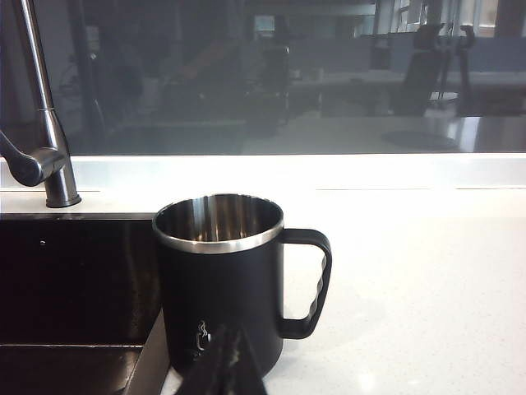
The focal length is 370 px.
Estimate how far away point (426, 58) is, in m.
0.569
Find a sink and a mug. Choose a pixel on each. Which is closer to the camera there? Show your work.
Sink: pixel (74, 280), depth ≈ 40.8 cm
Mug: pixel (221, 280), depth ≈ 21.1 cm
Depths: 21.1 < 40.8
Closer to the camera: mug
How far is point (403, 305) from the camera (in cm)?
33.1
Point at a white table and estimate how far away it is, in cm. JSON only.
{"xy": [411, 280], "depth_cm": 36.9}
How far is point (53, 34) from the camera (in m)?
0.560
